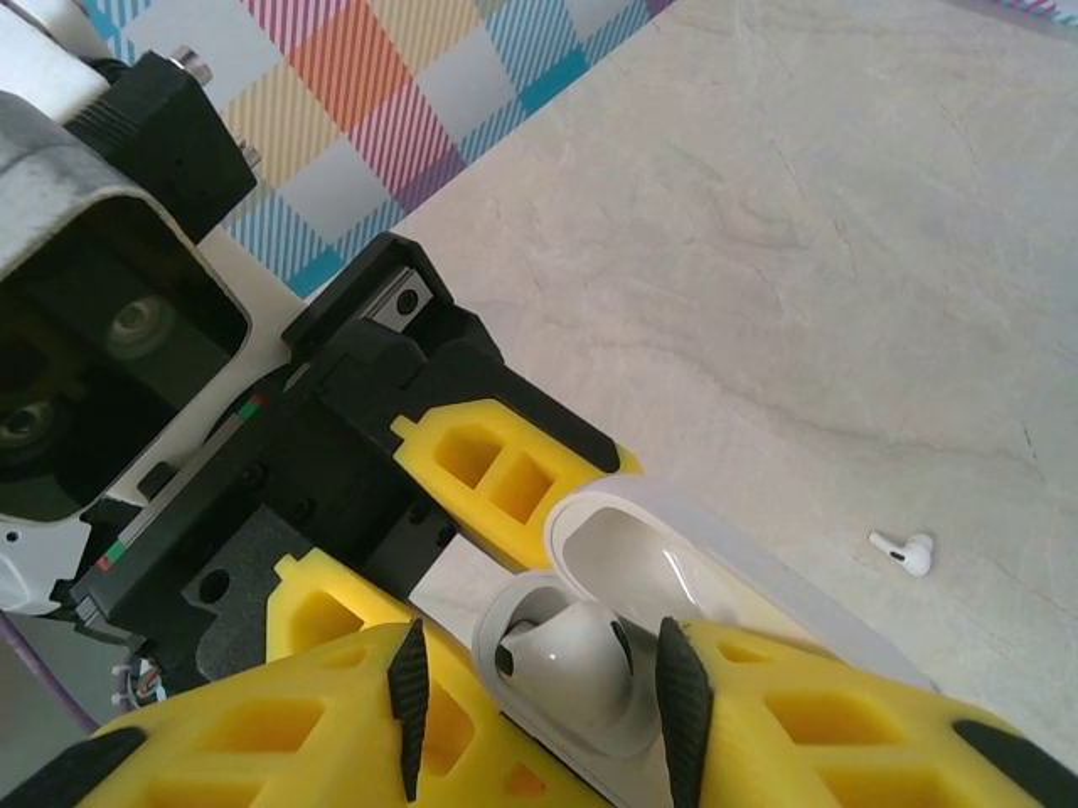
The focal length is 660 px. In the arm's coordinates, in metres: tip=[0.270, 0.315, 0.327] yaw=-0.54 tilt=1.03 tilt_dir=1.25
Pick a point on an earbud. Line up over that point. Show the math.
Earbud: pixel (570, 664)
Going straight down, the gripper lands at: (541, 655)
Error right in the image ≈ 0.005 m
Error up in the image ≈ -0.002 m
Image right, in the arm's axes = (cos(yaw), sin(yaw)) = (cos(-0.54), sin(-0.54)) = (0.858, -0.514)
Image up, in the arm's axes = (-sin(yaw), cos(yaw)) = (0.514, 0.858)
Move = error right · image right + error up · image up = 0.005 · (0.858, -0.514) + (-0.002) · (0.514, 0.858) = (0.003, -0.004) m
New position = tip + move = (0.270, 0.315) + (0.003, -0.004) = (0.273, 0.311) m
Length of the move = √(0.003² + (-0.004)²) = 0.005 m
Already lined up (within 0.02 m)? 0.005 < 0.02, so yes
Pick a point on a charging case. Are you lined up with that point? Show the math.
Charging case: pixel (634, 546)
Going straight down, the gripper lands at: (541, 655)
Error right in the image ≈ 0.014 m
Error up in the image ≈ 0.013 m
Image right, in the arm's axes = (cos(yaw), sin(yaw)) = (cos(-0.54), sin(-0.54)) = (0.858, -0.514)
Image up, in the arm's axes = (-sin(yaw), cos(yaw)) = (0.514, 0.858)
Move = error right · image right + error up · image up = 0.014 · (0.858, -0.514) + 0.013 · (0.514, 0.858) = (0.019, 0.004) m
New position = tip + move = (0.270, 0.315) + (0.019, 0.004) = (0.289, 0.319) m
Length of the move = √(0.019² + 0.004²) = 0.019 m
Lined up (within 0.02 m)? 0.019 < 0.02, so yes
